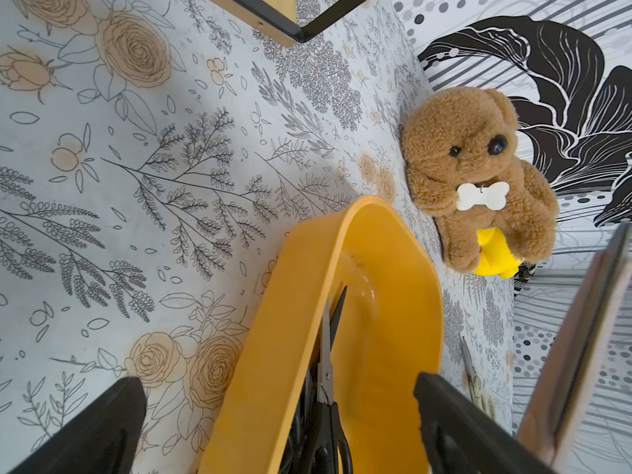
Describe the move, relative to the hand, that would put the fingertips at the black scissors. -> Right: 3.3cm; down: 11.7cm; forward: 4.7cm.
